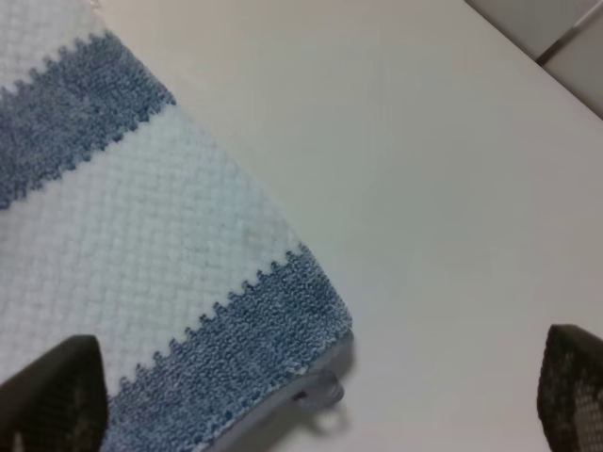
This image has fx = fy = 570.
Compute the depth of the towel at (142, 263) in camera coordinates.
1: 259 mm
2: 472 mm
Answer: 1: 259 mm
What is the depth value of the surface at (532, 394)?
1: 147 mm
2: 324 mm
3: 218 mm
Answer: 2: 324 mm
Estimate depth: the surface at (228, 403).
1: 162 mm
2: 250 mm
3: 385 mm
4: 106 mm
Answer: 2: 250 mm
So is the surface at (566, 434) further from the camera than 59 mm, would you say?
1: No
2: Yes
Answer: 2: Yes
